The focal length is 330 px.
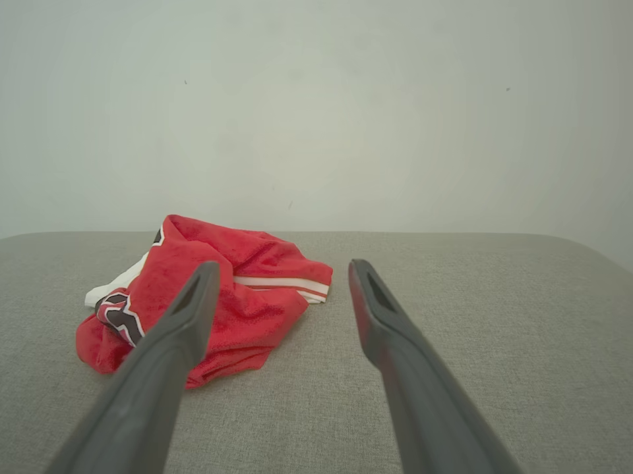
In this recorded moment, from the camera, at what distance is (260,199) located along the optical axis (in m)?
0.691

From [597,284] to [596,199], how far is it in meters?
0.333

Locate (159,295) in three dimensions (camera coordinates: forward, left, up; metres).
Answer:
(0.215, 0.109, -0.040)

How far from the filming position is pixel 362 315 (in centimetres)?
9.2

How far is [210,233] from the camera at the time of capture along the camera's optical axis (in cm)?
27.2

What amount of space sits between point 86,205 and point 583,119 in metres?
1.022

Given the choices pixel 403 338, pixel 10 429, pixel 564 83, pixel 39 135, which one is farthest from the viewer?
pixel 39 135

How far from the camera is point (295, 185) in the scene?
2.206 ft

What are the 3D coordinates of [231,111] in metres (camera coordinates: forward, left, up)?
(0.634, 0.164, 0.242)

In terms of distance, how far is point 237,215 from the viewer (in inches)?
27.92

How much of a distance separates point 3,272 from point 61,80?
44.2 centimetres

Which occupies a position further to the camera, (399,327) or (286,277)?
(286,277)

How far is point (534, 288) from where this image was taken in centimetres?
36.1

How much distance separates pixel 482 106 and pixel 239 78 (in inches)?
17.04

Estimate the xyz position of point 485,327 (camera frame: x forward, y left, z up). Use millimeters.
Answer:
(297, -154, -83)

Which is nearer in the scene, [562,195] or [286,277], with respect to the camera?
[286,277]

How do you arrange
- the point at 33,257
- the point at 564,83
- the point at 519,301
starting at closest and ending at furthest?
the point at 519,301, the point at 33,257, the point at 564,83

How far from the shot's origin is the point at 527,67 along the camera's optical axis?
55.7 centimetres

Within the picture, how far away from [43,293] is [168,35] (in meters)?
0.502

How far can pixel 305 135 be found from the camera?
2.084 feet

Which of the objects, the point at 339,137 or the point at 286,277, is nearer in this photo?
the point at 286,277

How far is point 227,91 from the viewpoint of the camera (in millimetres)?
622

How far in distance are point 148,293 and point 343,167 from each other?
19.59 inches
